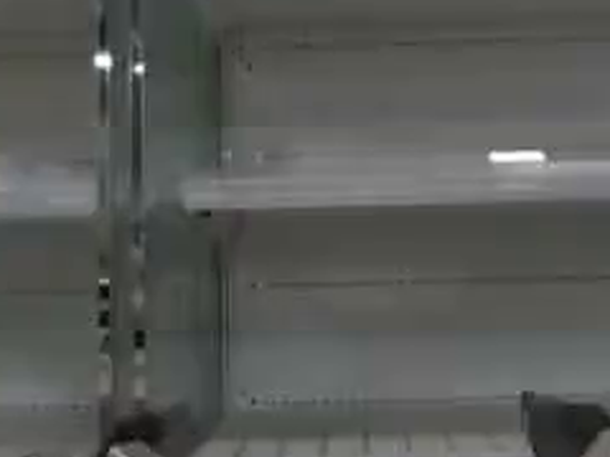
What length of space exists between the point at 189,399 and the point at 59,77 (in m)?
0.680

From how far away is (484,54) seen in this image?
149.5 cm

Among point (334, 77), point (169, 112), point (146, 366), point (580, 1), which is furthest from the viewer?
point (334, 77)

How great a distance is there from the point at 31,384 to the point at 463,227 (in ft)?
2.625

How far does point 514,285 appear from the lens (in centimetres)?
144.0

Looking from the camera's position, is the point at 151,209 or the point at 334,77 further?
the point at 334,77

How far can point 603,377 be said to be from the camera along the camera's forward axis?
55.97 inches

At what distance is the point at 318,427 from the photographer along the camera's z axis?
1280 millimetres

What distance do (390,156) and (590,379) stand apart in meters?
0.521

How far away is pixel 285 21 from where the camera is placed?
1442 mm

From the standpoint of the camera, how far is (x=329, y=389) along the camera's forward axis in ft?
4.780

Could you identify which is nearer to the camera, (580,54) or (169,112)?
(169,112)

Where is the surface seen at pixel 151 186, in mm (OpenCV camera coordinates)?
(-185, -51, 1037)

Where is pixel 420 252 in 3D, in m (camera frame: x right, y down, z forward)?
(0.202, 0.042, 1.454)

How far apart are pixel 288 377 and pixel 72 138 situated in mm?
578

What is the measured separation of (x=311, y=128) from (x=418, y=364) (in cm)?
45.5

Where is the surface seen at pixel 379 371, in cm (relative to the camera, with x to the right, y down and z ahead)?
(13.1, 24.8, 145.0)

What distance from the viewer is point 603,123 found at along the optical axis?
1475 millimetres

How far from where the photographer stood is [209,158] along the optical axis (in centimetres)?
142.6

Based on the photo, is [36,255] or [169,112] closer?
[169,112]

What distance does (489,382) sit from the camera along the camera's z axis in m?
1.436

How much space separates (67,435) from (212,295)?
1.011 feet

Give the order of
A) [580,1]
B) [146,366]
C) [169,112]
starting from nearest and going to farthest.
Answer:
1. [146,366]
2. [169,112]
3. [580,1]
